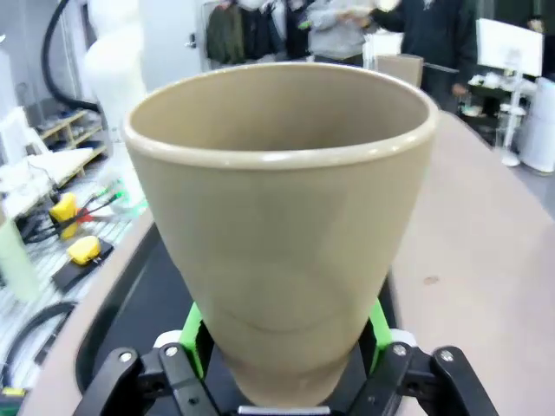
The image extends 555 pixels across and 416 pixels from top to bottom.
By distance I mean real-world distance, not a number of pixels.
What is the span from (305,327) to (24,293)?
635 millimetres

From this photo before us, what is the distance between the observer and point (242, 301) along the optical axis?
0.243ft

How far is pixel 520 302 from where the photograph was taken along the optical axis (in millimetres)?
235

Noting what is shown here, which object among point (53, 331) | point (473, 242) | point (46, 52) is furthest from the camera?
point (46, 52)

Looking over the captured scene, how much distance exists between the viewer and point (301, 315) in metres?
0.076

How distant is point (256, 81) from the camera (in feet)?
0.346

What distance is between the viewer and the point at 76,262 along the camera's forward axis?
529mm

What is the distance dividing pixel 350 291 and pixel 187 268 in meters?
0.041

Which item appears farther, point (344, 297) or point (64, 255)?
point (64, 255)

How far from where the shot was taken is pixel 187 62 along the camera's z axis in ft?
11.901

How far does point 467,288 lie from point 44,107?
3.958 metres

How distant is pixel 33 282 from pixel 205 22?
3.950 metres

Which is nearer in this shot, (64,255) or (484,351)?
(484,351)

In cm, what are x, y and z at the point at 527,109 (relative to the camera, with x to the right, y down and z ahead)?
(233.1, -102.7, 215.8)

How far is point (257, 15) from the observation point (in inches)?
123.33

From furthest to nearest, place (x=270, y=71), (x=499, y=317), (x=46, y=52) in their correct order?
(x=46, y=52) → (x=499, y=317) → (x=270, y=71)

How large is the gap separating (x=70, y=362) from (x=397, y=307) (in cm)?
29.8

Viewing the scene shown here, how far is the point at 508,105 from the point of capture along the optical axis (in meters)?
2.145

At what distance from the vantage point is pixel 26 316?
0.433m

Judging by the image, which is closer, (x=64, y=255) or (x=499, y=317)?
(x=499, y=317)

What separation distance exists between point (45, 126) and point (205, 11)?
2.396 m

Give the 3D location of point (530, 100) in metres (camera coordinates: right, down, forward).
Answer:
(2.360, -1.119, 2.120)

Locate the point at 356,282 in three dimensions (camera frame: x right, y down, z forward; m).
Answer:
(0.019, 0.015, 0.074)
